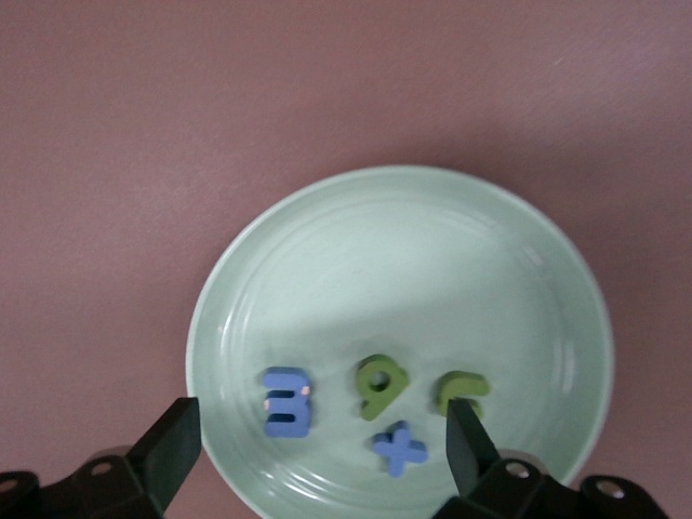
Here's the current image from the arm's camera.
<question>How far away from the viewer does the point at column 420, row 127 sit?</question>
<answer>Approximately 0.202 meters.</answer>
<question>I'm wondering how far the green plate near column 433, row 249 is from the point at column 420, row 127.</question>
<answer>Approximately 0.059 meters.</answer>
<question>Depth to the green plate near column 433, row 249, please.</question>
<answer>Approximately 0.208 meters.</answer>
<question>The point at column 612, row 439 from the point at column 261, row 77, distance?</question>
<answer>Approximately 0.265 meters.</answer>
